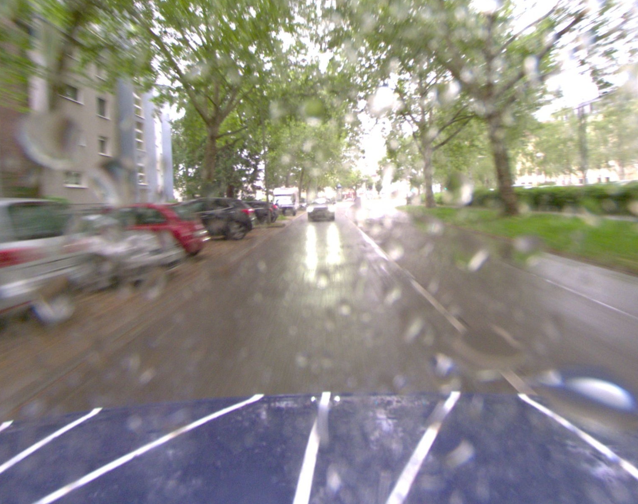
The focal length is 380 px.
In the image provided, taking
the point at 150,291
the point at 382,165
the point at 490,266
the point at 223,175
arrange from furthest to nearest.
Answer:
the point at 382,165
the point at 223,175
the point at 490,266
the point at 150,291

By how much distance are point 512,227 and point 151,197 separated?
27.7 m

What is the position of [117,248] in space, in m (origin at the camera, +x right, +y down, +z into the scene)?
(-3.49, -0.09, 6.79)

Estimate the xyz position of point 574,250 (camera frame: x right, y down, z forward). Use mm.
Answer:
(6504, -53, 9612)

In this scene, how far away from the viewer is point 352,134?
32.8 m

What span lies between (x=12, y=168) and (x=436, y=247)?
22.8 metres

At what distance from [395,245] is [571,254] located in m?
5.30

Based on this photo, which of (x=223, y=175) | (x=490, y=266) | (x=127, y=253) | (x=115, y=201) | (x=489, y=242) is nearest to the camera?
(x=127, y=253)

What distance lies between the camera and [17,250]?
4.57m

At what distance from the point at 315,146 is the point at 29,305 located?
150ft

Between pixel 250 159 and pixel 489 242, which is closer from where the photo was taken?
pixel 489 242

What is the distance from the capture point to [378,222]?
2420 cm

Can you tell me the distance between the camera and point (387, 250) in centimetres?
1186

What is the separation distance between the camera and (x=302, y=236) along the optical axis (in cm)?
1659

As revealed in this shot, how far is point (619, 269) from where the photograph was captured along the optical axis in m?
7.85

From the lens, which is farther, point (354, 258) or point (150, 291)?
point (354, 258)

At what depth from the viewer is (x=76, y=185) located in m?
25.1

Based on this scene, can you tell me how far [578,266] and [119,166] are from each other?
30.2 m

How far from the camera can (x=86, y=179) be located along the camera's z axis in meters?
25.1

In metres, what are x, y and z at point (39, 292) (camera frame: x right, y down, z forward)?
(-3.35, 0.47, 4.80)

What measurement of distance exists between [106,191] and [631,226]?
30.0m

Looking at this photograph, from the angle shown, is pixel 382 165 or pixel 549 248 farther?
pixel 382 165

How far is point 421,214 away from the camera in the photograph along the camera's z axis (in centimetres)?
3116
